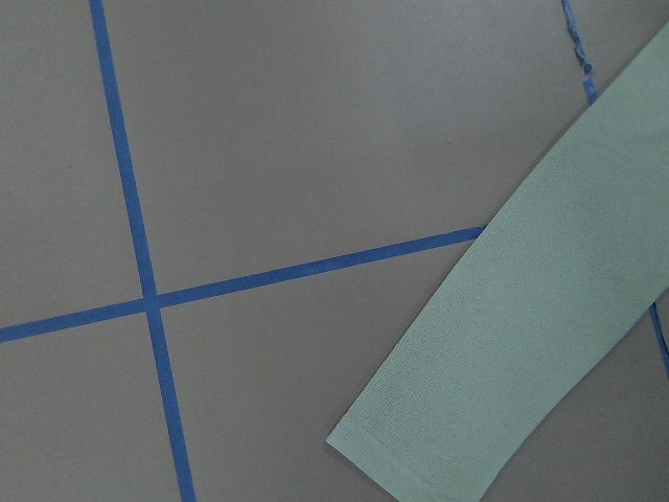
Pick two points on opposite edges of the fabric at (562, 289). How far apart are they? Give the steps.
Real size ~ 14.6 cm
Edge pixels: (488, 227), (620, 338)
Apparent size = sqrt((620 - 488)**2 + (338 - 227)**2) = 172 px
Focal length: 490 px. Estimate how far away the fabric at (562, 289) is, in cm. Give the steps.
Distance = focal length * real size / apparent size = 490 * 14.6 / 172 = 41.6 cm
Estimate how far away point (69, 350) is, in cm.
35.3
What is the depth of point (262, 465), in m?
0.359
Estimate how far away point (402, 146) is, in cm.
40.6
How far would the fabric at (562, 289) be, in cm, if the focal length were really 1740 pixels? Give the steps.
Distance = focal length * real size / apparent size = 1740 * 14.6 / 172 = 147.7 cm
